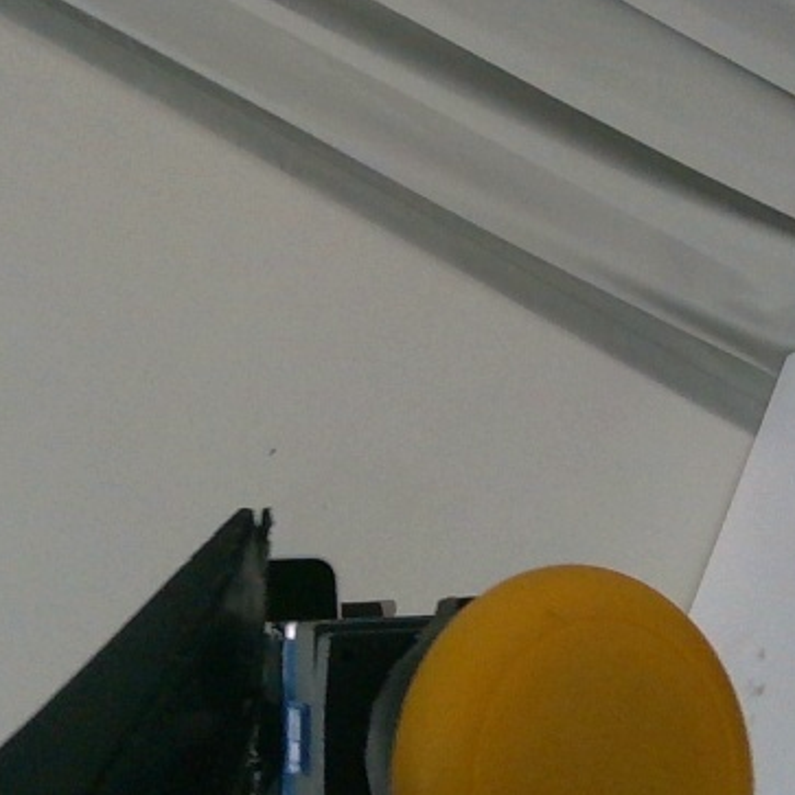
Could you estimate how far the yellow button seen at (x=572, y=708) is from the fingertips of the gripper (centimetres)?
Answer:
3.0 cm
